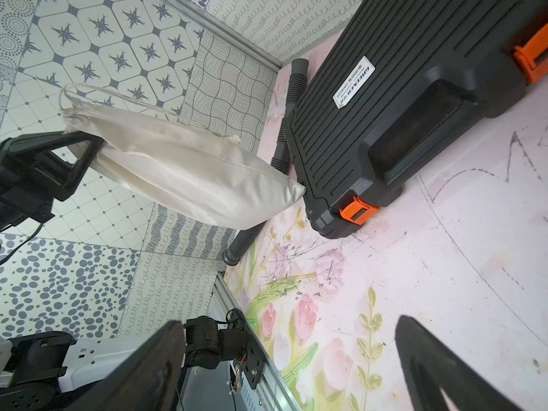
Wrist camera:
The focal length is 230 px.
<question>What's the distance to the point at <215, 171> from the camera position?
[A] 33.2cm
[B] 17.7cm</question>
<answer>A</answer>
<question>What distance is the point at <227, 236> from the camera at?
[A] 32.0cm
[B] 85.9cm
[C] 52.4cm</question>
<answer>B</answer>
<question>How far does the point at <512, 113> lie from the point of view of this shot?
[A] 12.5cm
[B] 22.7cm</question>
<answer>B</answer>
<question>For the point at <296, 83> and the point at <113, 161>, which is farther from the camera?
[A] the point at <113, 161>
[B] the point at <296, 83></question>
<answer>B</answer>
